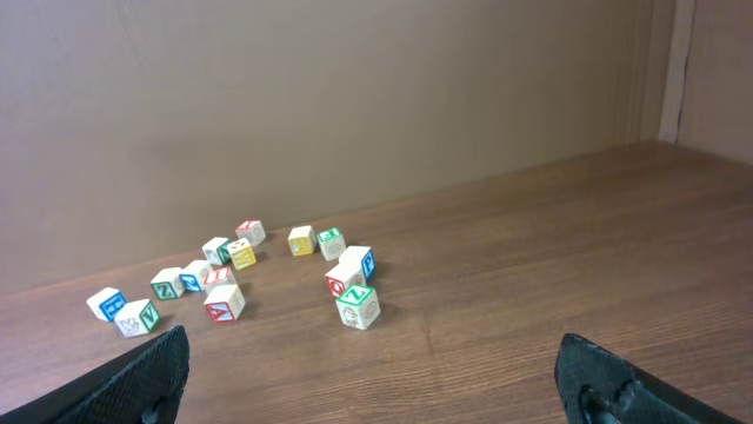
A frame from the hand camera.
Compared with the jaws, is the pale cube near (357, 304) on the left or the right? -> That's left.
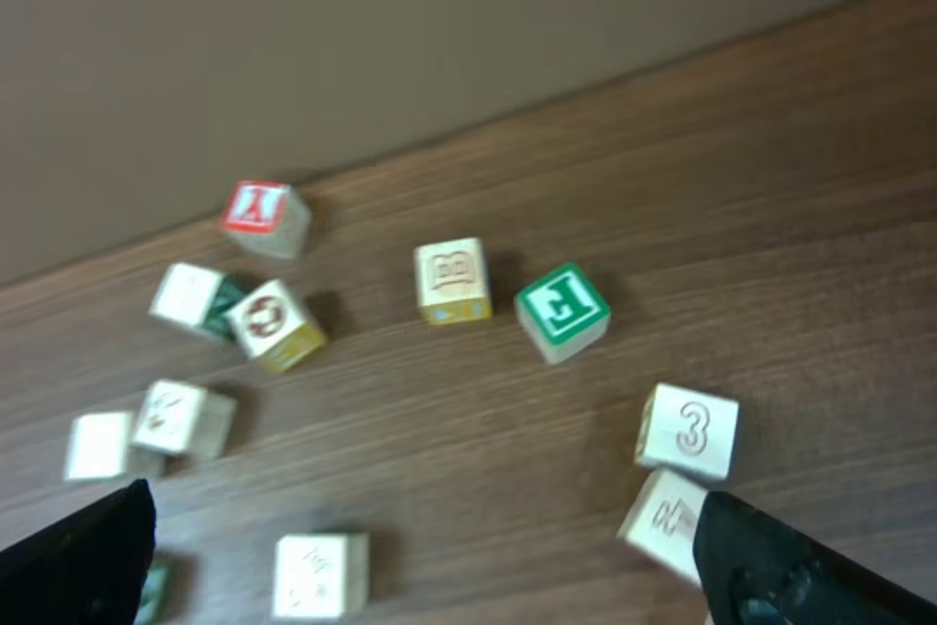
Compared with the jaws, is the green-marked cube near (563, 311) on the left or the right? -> That's right.
